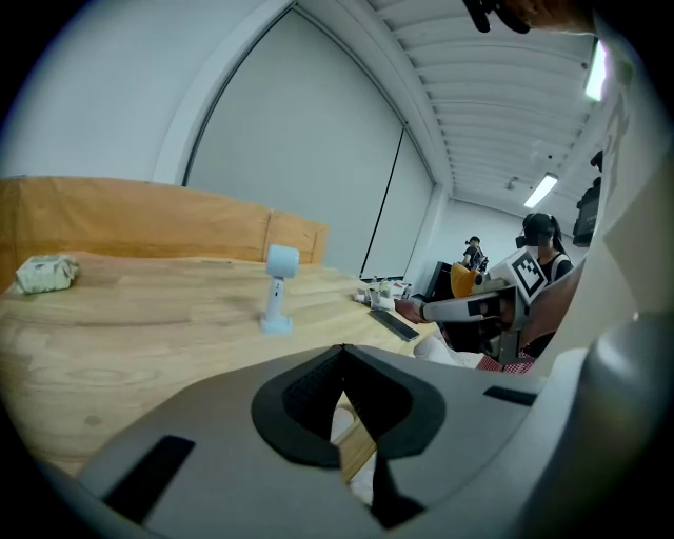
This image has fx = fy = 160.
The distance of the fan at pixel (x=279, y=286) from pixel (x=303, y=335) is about 0.123 metres.
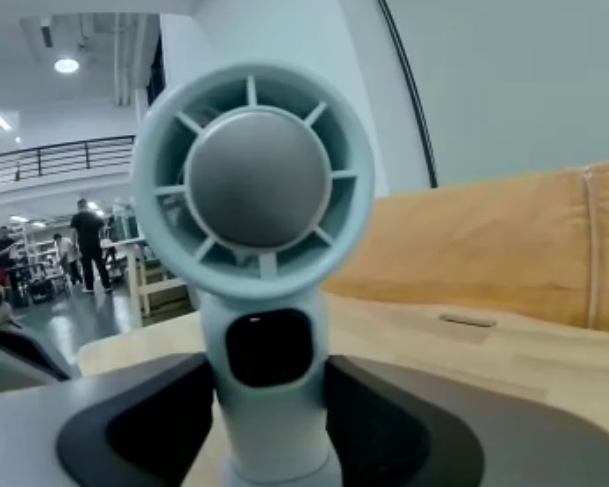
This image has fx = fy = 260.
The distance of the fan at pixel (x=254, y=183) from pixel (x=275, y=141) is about 0.012 metres.
